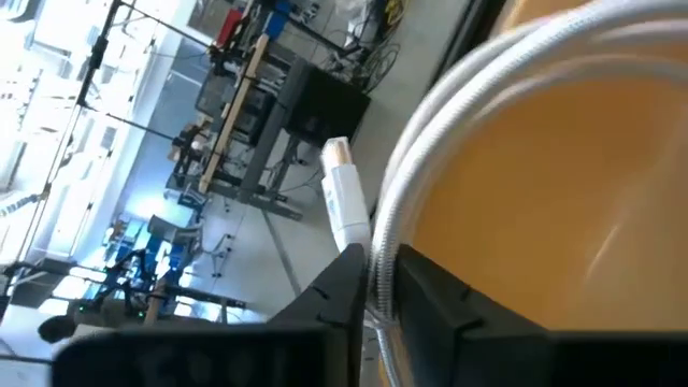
Operator: which direction should the robot hand go, and how much, to face the white coil at column 378, row 253 straight on
Robot: 0.1 centimeters to the left / 0.8 centimeters up
